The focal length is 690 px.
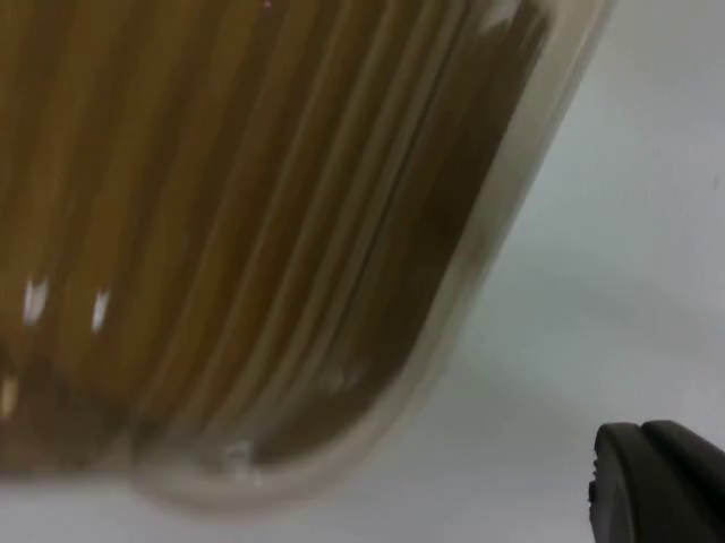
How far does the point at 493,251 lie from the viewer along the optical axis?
28.1cm

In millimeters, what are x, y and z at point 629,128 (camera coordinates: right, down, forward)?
(97, -58, 260)

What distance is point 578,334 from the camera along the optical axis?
27.2 centimetres

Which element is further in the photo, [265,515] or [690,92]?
[265,515]

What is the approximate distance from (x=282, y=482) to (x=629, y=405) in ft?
0.514

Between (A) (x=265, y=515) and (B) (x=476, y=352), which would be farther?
(A) (x=265, y=515)

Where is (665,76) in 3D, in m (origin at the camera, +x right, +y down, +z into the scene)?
(0.108, -0.075, 0.254)

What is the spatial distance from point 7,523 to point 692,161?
1.273 feet

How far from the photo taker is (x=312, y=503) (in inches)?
12.61

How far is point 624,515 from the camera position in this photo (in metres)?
0.100

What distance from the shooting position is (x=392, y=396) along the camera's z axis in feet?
0.995

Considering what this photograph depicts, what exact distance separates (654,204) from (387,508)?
168mm

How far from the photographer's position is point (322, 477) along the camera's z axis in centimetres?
31.6

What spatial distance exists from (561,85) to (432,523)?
0.188 m

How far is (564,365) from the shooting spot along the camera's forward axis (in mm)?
274

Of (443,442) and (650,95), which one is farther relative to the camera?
(443,442)

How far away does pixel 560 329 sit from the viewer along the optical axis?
0.899ft
